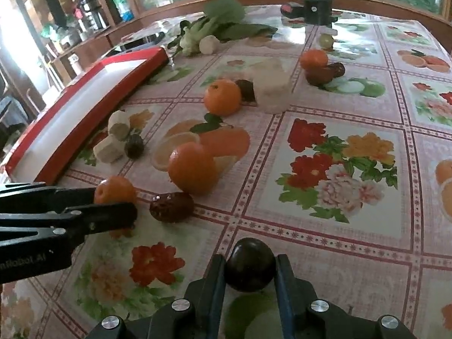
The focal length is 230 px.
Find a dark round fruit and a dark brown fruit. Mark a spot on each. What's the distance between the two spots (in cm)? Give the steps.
Dark round fruit: at (249, 270), depth ~ 11.0 cm
Dark brown fruit: at (169, 207), depth ~ 14.9 cm
Offset in the image plane ~ 6.0 cm
Depth offset = 14.9 - 11.0 = 3.9 cm
Distance = sqrt(offset in the image plane**2 + depth offset**2) = sqrt(6.0**2 + 3.9**2) = 7.2 cm
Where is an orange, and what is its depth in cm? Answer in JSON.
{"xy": [222, 95], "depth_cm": 19.2}
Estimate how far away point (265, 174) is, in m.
0.171
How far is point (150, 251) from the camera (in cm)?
15.1
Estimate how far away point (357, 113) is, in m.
0.191
